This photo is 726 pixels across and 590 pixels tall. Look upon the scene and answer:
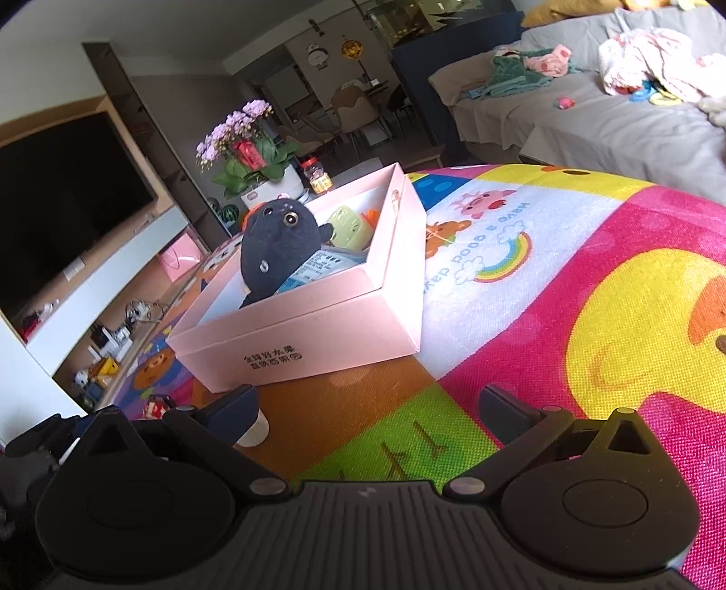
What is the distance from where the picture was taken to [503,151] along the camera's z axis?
118.5cm

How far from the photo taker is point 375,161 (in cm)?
130.8

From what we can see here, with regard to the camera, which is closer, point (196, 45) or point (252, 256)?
point (252, 256)

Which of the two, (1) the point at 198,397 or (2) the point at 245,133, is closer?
(1) the point at 198,397

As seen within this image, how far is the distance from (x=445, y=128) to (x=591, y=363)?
2155 millimetres

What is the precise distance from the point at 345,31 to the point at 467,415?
5.755 metres

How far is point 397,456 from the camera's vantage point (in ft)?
0.502

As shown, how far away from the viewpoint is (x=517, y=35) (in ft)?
4.719

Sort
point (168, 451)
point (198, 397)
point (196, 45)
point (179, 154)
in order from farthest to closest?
point (196, 45) > point (179, 154) > point (198, 397) > point (168, 451)

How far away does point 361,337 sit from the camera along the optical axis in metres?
0.200

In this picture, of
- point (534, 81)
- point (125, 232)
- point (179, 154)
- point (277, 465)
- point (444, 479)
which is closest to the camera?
point (444, 479)

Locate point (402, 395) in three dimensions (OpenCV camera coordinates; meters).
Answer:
(0.019, 0.050, 0.184)

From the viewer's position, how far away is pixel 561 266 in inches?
7.38

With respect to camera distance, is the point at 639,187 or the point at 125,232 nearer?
the point at 639,187

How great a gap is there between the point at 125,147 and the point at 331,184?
196.5 cm

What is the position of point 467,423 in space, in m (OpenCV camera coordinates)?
(0.047, 0.056, 0.150)

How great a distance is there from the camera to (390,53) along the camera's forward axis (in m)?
1.686

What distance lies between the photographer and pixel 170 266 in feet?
7.454

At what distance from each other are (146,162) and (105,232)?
2.493 ft

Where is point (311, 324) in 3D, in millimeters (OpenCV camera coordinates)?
(-33, 11, 199)

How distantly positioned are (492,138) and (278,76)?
5030mm

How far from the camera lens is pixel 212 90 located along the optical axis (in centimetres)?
363.1

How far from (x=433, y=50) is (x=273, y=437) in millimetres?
2227
